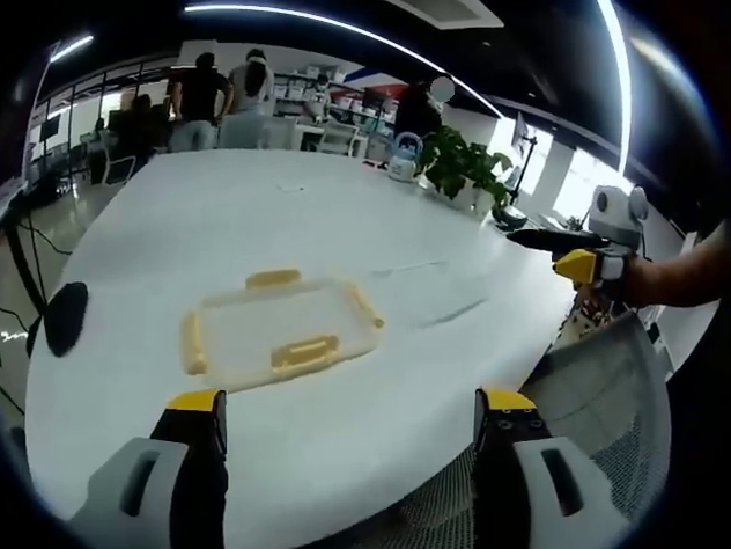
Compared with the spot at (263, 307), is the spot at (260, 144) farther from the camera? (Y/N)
Y
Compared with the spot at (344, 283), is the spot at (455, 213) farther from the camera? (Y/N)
Y
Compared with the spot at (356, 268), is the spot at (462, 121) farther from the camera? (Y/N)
Y
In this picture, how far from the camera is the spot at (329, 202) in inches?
Roughly 20.8 inches
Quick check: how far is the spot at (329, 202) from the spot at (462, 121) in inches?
Roughly 246.2 inches
